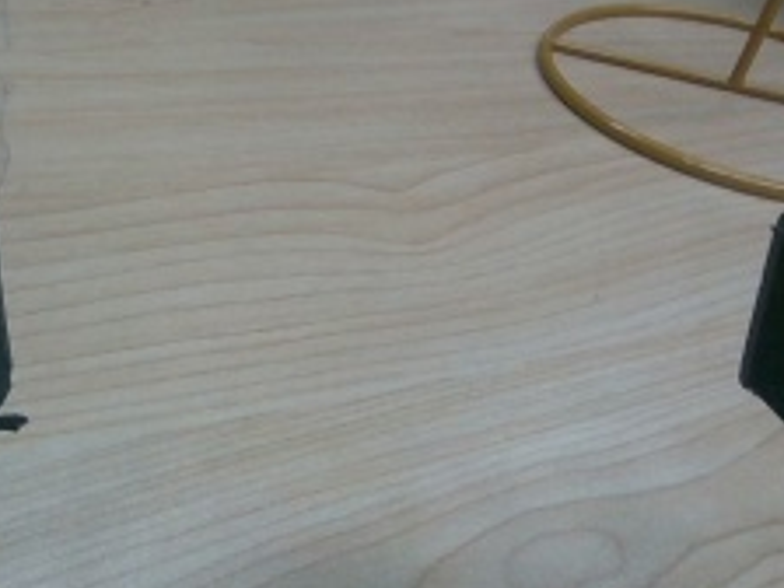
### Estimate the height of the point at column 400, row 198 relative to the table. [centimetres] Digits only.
0

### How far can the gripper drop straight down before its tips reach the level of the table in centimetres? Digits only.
6

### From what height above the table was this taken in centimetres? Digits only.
14

